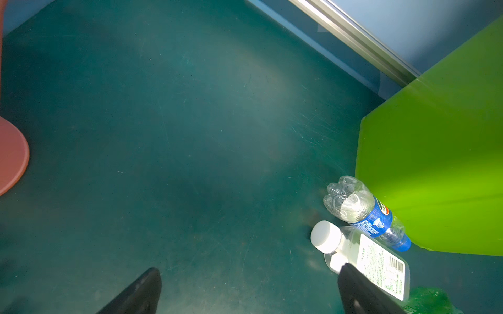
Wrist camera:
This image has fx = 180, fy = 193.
Query: To bring the blue-labelled bottle at x=350, y=201 into line with the stationary gripper, toward which side of the picture should it be moved?
Result: left
Query: Please say which way the white-label bottle at x=346, y=245 must be moved horizontally for it to be centred in this photo.
Result: left
Query: Would a 260 mm advance along the gripper axis leave the fingertips short of the level of the white-label bottle at x=346, y=245?
Result: nope
